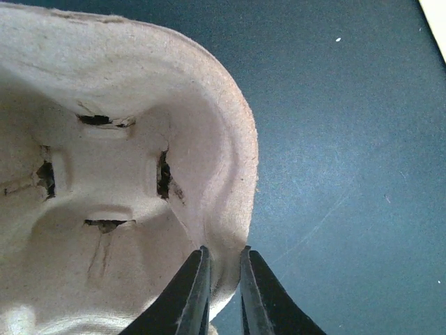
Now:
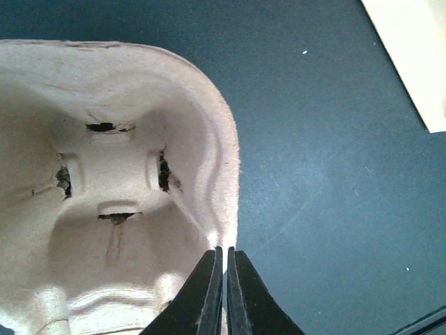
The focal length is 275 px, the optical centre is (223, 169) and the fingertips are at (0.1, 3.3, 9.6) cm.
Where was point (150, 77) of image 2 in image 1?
[158, 65]
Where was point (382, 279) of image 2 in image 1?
[410, 292]
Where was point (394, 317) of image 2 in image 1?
[420, 333]
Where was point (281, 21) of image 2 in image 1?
[313, 2]
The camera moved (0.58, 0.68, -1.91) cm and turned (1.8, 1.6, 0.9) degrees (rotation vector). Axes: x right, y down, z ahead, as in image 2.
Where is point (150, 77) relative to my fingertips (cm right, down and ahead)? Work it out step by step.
Same point in image 1: (158, 65)
Lens distortion: small
With the camera's turn undone = (158, 65) rotated by (-1.8, -1.6, -0.9) degrees = (149, 75)
Shift in y = 75 - 77 = -2 px, too small to triangulate
Depth ≈ 8.5 cm
Right of the camera = (x - centre x) * depth / focal length = (150 - 223) * 8.5 / 275 = -2.3 cm
Down from the camera = (y - centre y) * depth / focal length = (77 - 169) * 8.5 / 275 = -2.8 cm
From the fingertips = (right, down, depth) - fingertips = (-2.3, -2.8, 8.5) - (0.1, 3.3, 9.6) = (-2.4, -6.1, -1.1) cm
Between the fingers? no
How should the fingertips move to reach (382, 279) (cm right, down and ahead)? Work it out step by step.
Same point in image 1: (410, 292)
Lens distortion: small
With the camera's turn undone = (410, 292) rotated by (-1.8, -1.6, -0.9) degrees = (404, 297)
Shift in x = 404 - 382 = 22 px
Pixels from centre = 404 - 223 = 181 px
Depth = (focal length * move right - pixels from centre * move ahead) / shift = (275 * 0.58 - 181 * (-1.91)) / 22 = (159.5 - (-345.71)) / 22 = 505.21 / 22 = 23.0 cm
Right of the camera ≈ 13.5 cm
Down from the camera ≈ 9.3 cm
From the fingertips = (right, down, depth) - fingertips = (13.5, 9.3, 23.0) - (0.1, 3.3, 9.6) = (13.4, 6.0, 13.4) cm
Between the fingers? no
